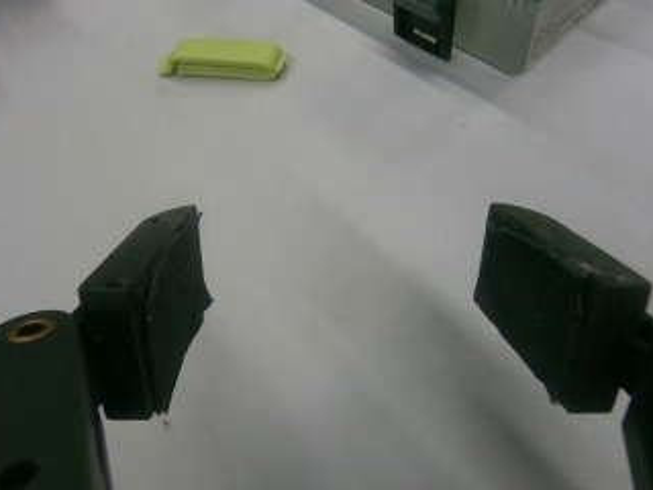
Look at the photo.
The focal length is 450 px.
Prompt: What's the camera depth reading for the point at (551, 31)? No need to be exact.
Response: Somewhere near 16 cm.

Prompt: How much further from the camera does the point at (509, 76) appear to be than the point at (545, 399)? No need to be exact.
Response: 5 cm behind.

Prompt: What's the camera depth reading for the point at (368, 384)? No need to be exact.
Response: Depth: 13 cm.

Prompt: As seen in the photo, which lies farther from the camera: the point at (543, 395) or the point at (388, 213)?
Response: The farther one is the point at (388, 213).

